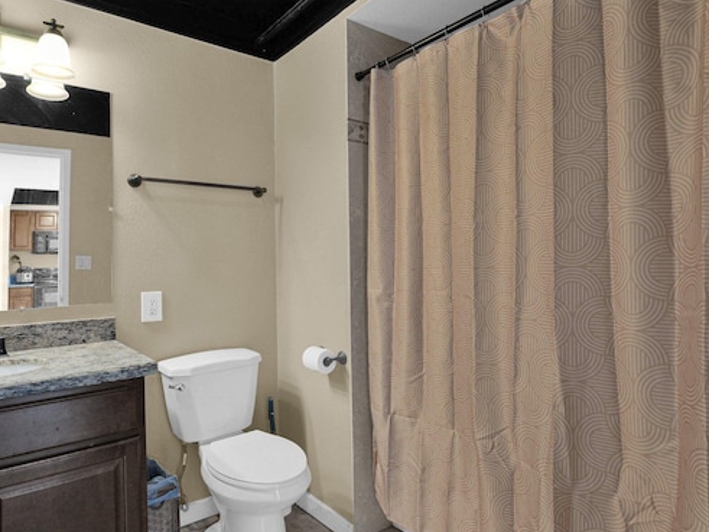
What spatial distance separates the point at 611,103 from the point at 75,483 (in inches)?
70.5

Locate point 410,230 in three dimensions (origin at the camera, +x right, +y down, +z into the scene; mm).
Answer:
(211, -133, 1754)

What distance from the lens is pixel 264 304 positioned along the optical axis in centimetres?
235

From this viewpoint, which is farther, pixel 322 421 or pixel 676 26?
pixel 322 421

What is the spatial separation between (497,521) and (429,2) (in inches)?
73.0

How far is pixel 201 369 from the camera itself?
1872 millimetres

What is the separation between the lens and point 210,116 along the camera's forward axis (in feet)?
7.12

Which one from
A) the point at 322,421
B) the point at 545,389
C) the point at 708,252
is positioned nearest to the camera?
the point at 708,252

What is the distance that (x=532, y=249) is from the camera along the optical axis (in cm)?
139

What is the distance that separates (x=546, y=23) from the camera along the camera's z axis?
1339 mm

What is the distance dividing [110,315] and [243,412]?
698mm

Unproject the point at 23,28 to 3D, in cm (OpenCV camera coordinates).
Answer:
(-127, -91, 174)

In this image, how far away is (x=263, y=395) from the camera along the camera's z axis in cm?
233

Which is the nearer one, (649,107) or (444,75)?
(649,107)

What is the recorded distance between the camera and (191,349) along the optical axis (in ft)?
6.86

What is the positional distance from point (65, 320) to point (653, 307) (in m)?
1.97

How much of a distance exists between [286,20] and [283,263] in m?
1.14

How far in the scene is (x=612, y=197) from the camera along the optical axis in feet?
3.91

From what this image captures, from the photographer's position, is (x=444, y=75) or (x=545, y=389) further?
(x=444, y=75)

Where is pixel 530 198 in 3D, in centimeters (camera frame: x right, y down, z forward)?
(52, -20, 140)

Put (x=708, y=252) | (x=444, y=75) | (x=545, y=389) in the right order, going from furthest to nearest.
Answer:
(x=444, y=75) > (x=545, y=389) > (x=708, y=252)

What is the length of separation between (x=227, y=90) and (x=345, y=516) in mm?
2034

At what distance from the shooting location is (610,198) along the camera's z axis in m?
1.20
